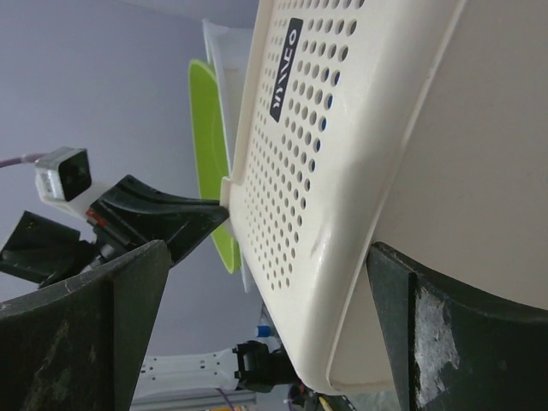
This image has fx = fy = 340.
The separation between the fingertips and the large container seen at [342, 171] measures 1.7 inches.
